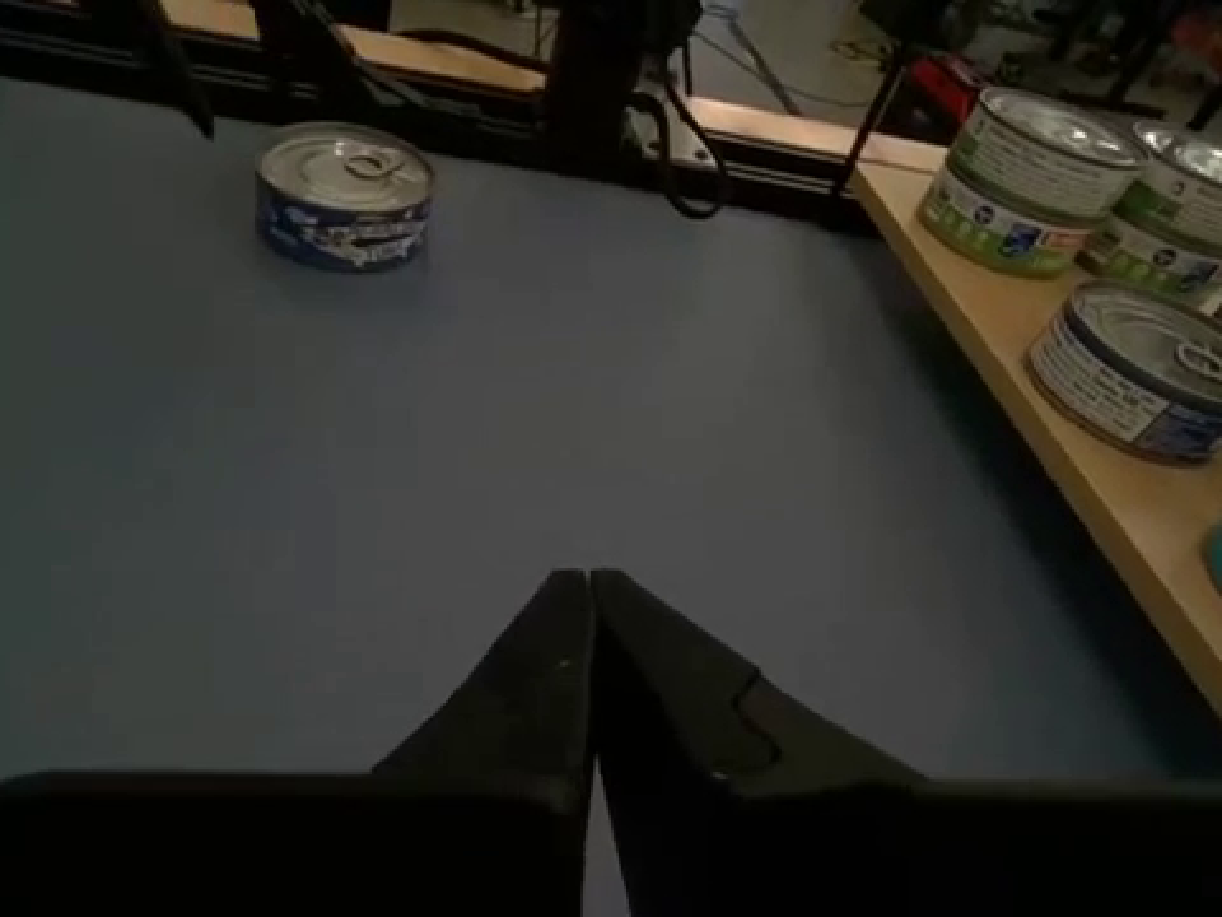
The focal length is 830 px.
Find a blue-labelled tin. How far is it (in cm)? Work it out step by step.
Location: (342, 179)
Edges: (258, 186), (427, 207)
Size in pixels = √((427 - 258)² + (207 - 186)²) = 170 px
Actual size ≈ 7.6 cm
Depth = focal length · actual size / size in pixels = 830 · 7.6 / 170 = 37.1 cm
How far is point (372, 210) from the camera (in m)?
0.372
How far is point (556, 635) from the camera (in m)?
0.083
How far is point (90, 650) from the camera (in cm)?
23.1
